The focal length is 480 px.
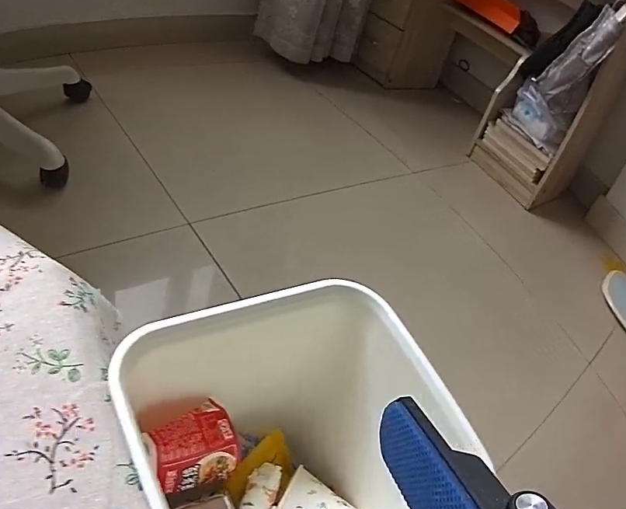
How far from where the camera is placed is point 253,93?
117.1 centimetres

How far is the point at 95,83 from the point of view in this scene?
3.318ft

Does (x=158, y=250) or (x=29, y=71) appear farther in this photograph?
(x=29, y=71)

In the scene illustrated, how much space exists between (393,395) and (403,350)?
0.144ft

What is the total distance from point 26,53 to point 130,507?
124.1 centimetres

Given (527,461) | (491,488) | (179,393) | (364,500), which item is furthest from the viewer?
(527,461)

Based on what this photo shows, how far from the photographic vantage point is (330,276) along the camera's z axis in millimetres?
792

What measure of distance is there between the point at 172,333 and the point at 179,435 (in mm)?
95

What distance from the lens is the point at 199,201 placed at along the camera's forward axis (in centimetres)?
82.1

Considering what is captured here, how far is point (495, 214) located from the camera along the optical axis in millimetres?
1124

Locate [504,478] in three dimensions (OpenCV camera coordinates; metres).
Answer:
(0.304, 0.317, 0.619)

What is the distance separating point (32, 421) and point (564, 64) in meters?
1.199

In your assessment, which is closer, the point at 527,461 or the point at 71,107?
the point at 527,461

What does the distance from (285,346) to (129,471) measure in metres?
0.181

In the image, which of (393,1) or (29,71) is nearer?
(29,71)

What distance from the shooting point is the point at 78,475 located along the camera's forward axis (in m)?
0.218

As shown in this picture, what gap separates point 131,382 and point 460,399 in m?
0.550

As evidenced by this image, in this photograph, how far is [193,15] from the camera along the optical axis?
128.4 cm

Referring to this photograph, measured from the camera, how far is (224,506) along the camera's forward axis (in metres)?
0.368

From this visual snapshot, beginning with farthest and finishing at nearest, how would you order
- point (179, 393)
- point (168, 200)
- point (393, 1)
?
1. point (393, 1)
2. point (168, 200)
3. point (179, 393)

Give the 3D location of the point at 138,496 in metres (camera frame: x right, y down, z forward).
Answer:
(-0.090, 0.134, 0.226)

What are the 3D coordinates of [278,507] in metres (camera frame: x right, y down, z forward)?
(-0.021, 0.227, 0.393)

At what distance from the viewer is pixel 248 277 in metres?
0.732
